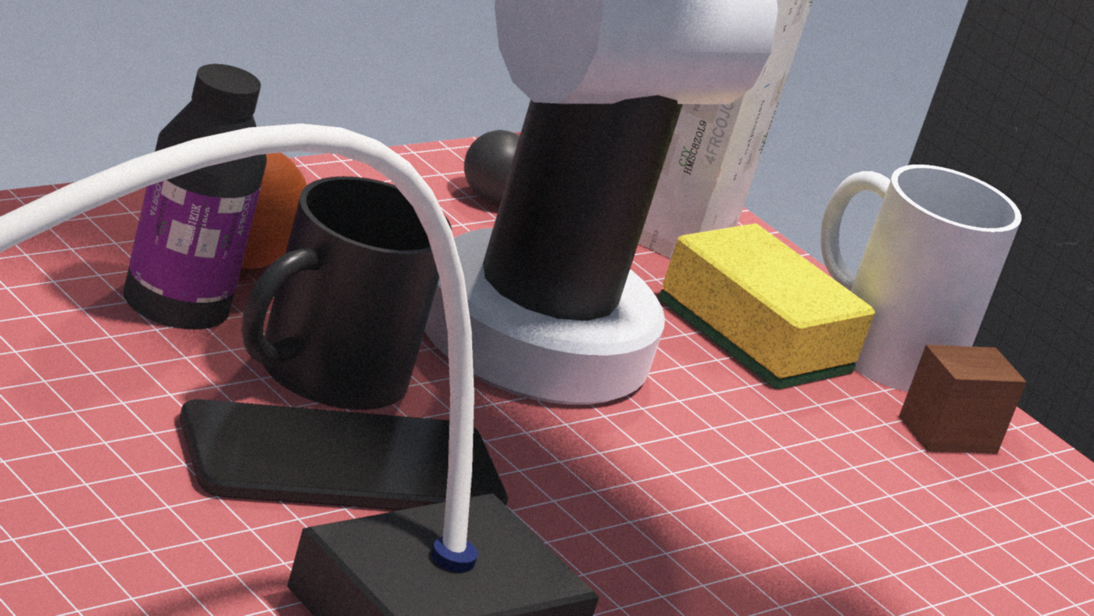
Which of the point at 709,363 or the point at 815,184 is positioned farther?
the point at 815,184

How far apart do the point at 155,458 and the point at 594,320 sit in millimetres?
250

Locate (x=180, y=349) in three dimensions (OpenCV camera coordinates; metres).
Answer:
(-0.171, 0.019, 1.313)

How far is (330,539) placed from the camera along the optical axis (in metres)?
1.146

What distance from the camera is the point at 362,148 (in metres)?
1.031

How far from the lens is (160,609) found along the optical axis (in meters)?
1.131

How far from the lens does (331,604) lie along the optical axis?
1.141 m

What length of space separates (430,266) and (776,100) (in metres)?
0.330

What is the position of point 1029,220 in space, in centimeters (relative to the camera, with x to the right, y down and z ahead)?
(31.8, -5.8, 185.8)

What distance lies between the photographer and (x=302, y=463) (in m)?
1.240

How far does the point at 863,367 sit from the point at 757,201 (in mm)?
2413

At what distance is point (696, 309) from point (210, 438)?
1.082 feet

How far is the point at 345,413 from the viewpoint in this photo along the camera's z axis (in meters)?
1.287

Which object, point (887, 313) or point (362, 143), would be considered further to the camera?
point (887, 313)

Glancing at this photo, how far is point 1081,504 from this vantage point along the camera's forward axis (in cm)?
141.7

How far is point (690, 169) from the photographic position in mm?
1514

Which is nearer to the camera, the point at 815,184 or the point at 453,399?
the point at 453,399
